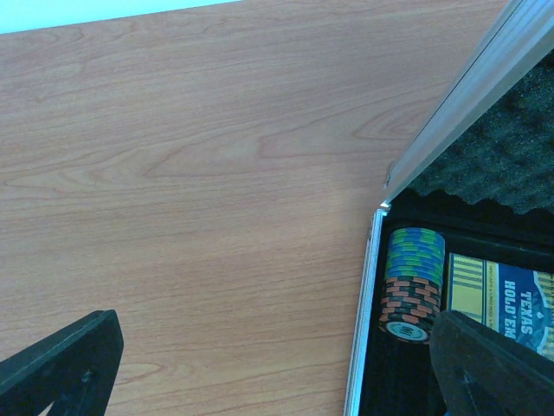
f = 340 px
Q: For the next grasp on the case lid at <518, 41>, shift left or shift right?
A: Right
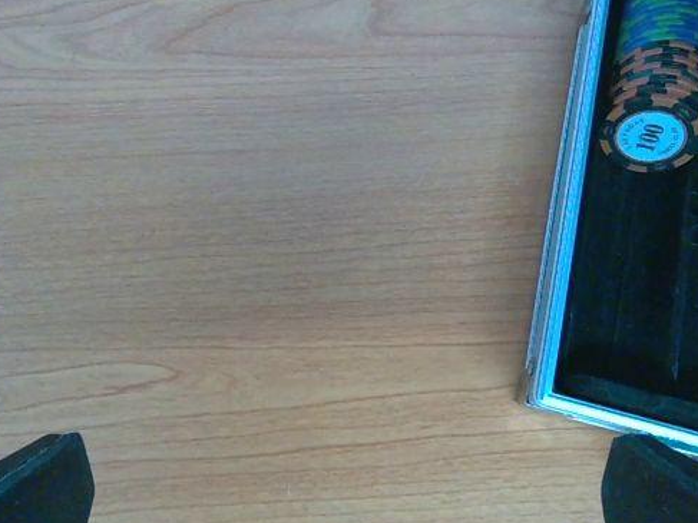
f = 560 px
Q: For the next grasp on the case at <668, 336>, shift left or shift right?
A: Right
